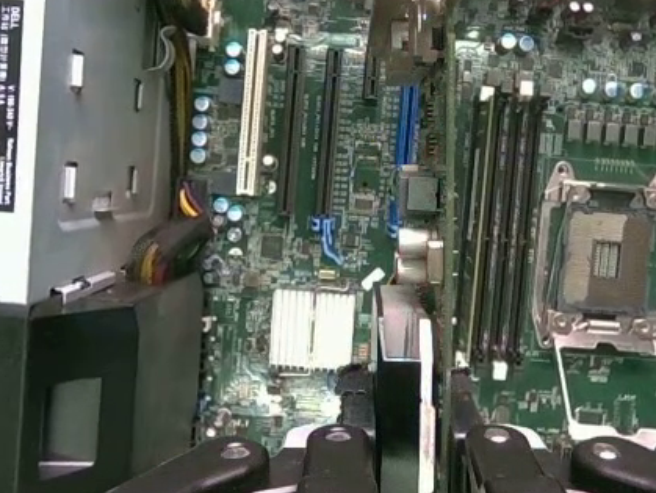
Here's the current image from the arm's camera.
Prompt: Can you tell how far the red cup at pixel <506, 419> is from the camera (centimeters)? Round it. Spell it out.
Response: Not in this picture.

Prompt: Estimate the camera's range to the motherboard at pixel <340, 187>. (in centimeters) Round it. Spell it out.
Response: Thirty-three centimetres.

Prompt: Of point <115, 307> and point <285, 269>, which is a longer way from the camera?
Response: Point <285, 269>.

